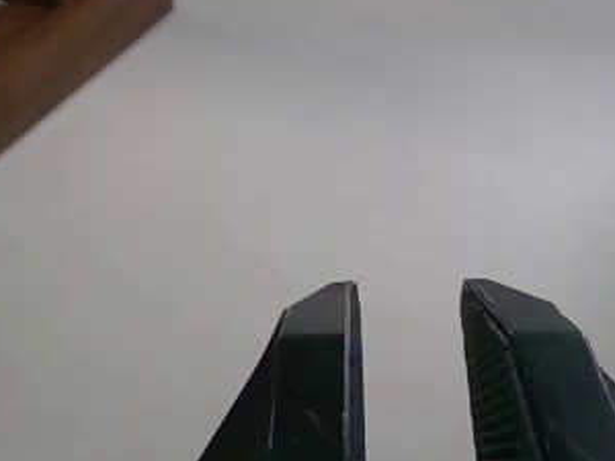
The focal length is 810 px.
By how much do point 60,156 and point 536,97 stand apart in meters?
0.143

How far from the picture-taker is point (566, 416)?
6.8cm

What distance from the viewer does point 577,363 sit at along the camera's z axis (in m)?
0.074

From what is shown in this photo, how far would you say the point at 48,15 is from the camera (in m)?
0.231

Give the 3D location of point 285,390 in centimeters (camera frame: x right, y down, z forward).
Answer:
(-0.2, 1.5, 7.4)

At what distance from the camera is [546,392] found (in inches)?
2.78

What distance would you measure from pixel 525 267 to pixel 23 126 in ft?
0.443

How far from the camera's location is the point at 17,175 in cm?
21.1

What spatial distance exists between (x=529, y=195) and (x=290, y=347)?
0.150 meters

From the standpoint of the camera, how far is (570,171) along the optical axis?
0.225 m

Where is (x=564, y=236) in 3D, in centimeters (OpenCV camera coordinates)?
(6.5, 0.2, 20.3)

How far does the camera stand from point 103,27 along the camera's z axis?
9.49 inches

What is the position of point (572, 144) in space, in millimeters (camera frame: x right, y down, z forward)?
(78, -25, 234)

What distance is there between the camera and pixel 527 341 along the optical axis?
7.7cm

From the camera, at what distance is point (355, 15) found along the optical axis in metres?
0.282
